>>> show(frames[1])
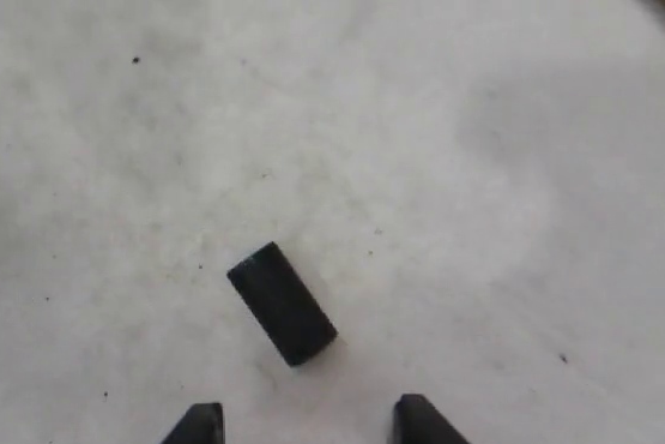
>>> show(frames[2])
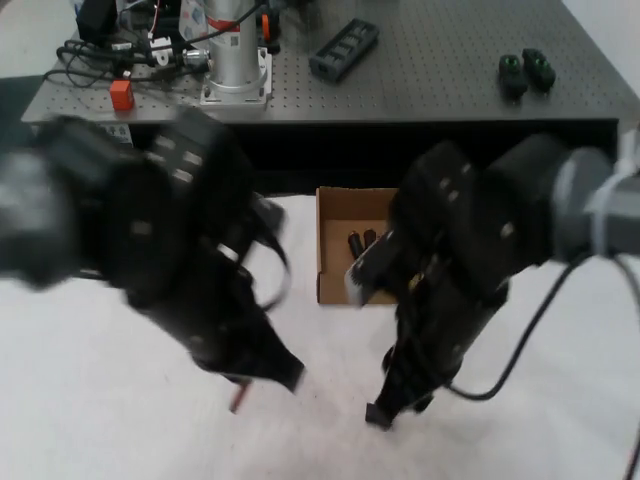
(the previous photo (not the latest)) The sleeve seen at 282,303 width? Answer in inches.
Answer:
0.7
